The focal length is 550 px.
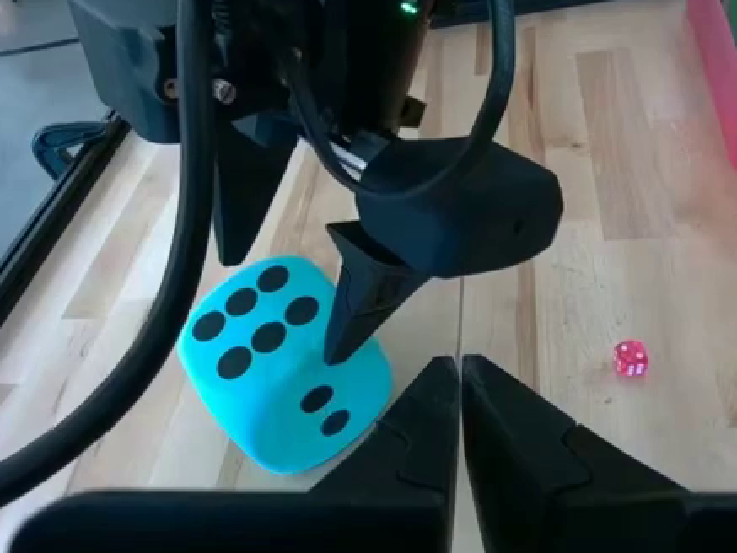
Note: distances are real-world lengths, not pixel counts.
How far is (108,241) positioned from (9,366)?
121 mm

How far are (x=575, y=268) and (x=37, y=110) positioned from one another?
3.210 meters

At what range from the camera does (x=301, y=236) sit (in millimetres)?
413

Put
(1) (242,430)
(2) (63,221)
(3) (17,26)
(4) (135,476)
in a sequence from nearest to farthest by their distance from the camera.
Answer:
(1) (242,430) < (4) (135,476) < (2) (63,221) < (3) (17,26)

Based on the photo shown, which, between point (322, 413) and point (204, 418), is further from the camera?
point (204, 418)

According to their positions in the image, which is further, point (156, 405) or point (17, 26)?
point (17, 26)

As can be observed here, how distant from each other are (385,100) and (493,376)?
0.414 feet

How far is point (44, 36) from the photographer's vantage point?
3.481m

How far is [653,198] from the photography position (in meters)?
0.342

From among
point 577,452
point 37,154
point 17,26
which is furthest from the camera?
point 17,26

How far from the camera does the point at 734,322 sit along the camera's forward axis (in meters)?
0.275

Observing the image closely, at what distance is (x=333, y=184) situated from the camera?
0.441 metres

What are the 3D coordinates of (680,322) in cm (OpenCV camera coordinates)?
(17.0, 2.5, 28.4)

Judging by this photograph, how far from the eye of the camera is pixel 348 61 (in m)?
0.180

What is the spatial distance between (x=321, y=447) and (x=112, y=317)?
8.57 inches

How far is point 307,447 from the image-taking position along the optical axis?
0.276 metres

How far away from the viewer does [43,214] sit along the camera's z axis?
507 mm

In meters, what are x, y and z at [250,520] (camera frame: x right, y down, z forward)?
(-0.007, 0.015, 0.035)

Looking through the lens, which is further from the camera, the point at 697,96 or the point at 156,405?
the point at 697,96

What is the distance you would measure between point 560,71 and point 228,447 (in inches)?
15.32

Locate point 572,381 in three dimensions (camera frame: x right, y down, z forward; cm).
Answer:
(10.8, 5.6, 28.2)

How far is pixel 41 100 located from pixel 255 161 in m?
3.235

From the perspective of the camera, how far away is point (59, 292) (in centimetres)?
44.9
